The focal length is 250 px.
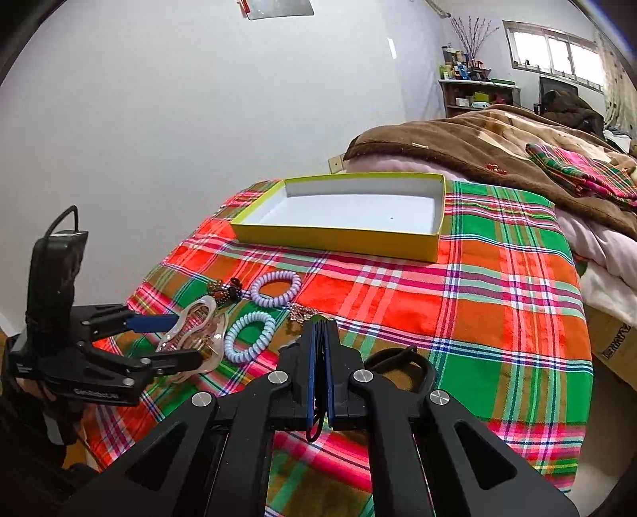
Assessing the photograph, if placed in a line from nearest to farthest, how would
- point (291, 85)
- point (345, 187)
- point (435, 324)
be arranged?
point (435, 324)
point (345, 187)
point (291, 85)

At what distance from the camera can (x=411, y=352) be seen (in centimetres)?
15.0

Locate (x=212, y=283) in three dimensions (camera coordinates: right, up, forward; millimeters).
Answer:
(-132, -21, 291)

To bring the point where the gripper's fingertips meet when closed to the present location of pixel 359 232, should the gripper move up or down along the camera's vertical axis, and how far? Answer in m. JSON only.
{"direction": "up", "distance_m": 0.071}

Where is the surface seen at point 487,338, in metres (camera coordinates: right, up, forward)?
(0.128, -0.054, 0.145)

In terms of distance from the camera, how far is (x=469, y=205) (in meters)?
0.274

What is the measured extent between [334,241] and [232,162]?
35.70 inches

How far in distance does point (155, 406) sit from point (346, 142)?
1433mm

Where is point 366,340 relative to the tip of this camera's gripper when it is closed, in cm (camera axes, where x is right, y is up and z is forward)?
(3.8, -2.1, 5.2)

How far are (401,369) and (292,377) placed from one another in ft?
0.361

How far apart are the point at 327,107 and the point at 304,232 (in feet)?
3.820

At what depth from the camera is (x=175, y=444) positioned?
0.152 feet

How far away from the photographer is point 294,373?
7.9 cm

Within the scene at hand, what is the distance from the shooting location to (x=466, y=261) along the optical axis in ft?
0.682

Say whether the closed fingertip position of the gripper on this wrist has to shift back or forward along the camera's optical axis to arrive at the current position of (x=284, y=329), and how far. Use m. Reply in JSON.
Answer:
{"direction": "forward", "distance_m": 0.081}

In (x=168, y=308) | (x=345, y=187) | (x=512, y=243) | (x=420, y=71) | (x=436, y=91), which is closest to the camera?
(x=512, y=243)

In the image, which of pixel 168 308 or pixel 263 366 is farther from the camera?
pixel 168 308

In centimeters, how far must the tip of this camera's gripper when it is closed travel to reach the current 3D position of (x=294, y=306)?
9.5

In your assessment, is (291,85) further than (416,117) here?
No

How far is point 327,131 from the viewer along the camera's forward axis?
1175 mm

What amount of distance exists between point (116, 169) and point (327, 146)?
1044 mm

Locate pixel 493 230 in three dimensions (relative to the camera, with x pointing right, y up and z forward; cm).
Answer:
(20.5, 4.2, 22.8)

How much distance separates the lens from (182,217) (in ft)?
3.022

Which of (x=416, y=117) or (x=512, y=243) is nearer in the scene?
(x=512, y=243)

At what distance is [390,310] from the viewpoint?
0.195m

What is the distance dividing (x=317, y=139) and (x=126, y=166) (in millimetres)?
930

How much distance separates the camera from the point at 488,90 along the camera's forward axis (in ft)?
4.363
